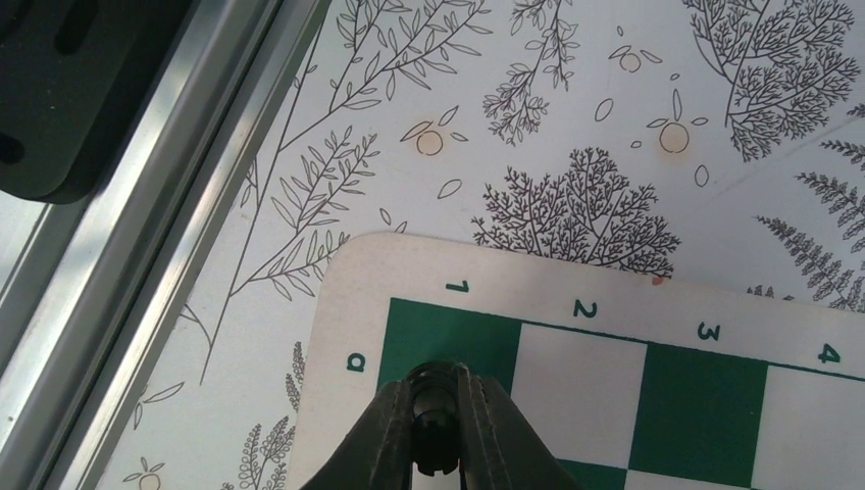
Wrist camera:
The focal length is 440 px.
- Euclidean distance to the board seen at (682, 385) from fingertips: 7.7 cm
